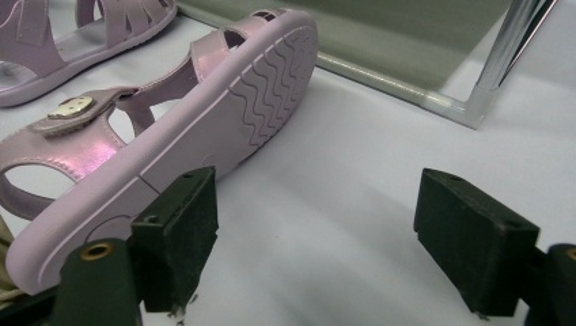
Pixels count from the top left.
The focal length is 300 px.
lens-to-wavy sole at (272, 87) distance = 14.6 cm.
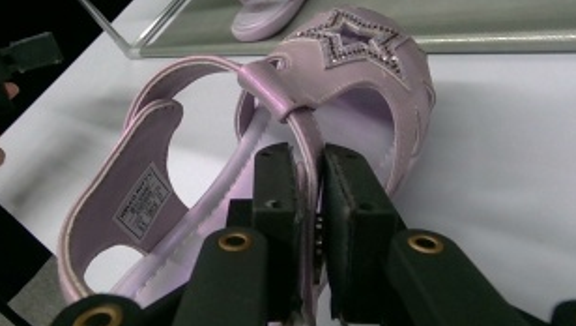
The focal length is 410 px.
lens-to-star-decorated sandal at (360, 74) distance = 13.3 cm.
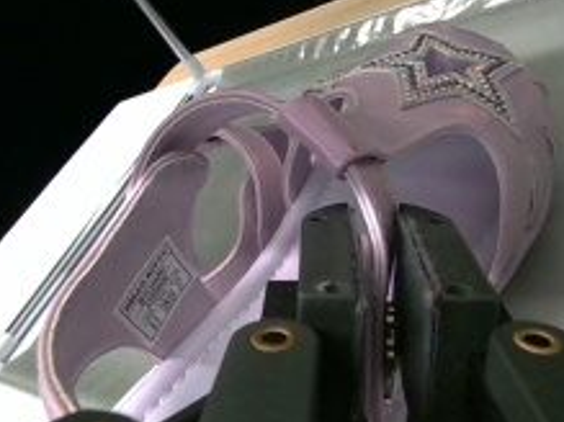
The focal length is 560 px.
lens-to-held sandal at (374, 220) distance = 10.3 cm.
